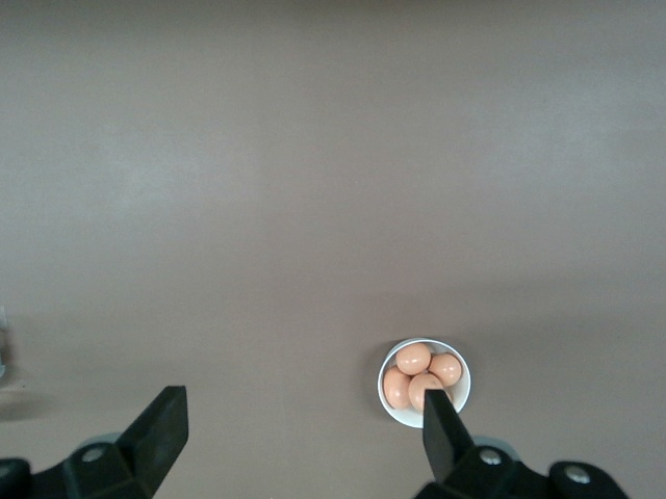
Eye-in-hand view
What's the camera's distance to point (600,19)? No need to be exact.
Looks like 51 centimeters.

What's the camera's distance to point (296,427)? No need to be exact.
Looks like 57 centimeters.

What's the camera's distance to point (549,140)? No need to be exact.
Looks like 52 centimeters.

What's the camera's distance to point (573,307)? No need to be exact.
Looks like 55 centimeters.

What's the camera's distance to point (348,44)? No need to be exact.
Looks like 52 centimeters.

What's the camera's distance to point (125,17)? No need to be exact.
Looks like 52 centimeters.

